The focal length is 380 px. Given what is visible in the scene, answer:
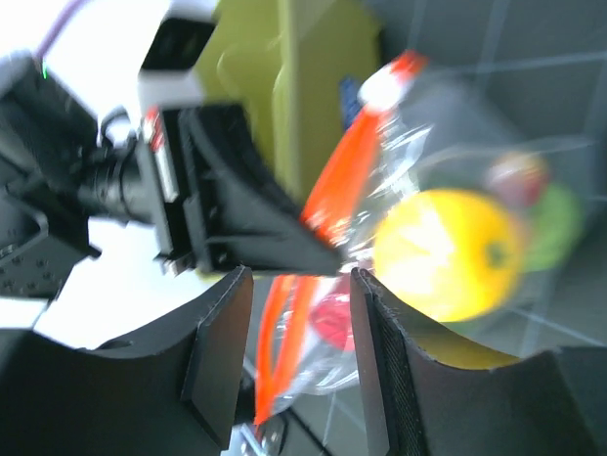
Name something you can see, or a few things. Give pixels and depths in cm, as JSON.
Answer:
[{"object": "yellow ball", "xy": [447, 253], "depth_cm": 19.2}, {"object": "zipper", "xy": [341, 185], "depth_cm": 19.7}]

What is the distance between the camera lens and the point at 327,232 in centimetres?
21.4

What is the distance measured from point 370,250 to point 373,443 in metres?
0.124

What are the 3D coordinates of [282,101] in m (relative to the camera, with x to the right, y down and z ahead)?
(-0.035, -0.214, 0.646)

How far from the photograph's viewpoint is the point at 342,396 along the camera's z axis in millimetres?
511

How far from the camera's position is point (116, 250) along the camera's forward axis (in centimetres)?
78.6

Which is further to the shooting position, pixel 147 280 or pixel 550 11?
pixel 147 280

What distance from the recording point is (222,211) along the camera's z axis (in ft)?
0.738

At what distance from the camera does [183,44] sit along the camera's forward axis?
211 millimetres

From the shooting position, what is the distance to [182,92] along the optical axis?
222 millimetres

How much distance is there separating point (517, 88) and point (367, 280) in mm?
308

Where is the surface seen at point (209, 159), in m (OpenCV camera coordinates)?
(-0.050, -0.037, 0.206)

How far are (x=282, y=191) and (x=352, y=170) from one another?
1.96 inches

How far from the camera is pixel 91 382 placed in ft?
0.146

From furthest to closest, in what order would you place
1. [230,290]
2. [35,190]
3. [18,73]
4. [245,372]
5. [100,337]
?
[100,337]
[245,372]
[35,190]
[18,73]
[230,290]

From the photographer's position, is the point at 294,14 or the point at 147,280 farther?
the point at 147,280

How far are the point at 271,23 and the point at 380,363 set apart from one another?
22.30 inches

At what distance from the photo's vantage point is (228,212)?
22.4 cm
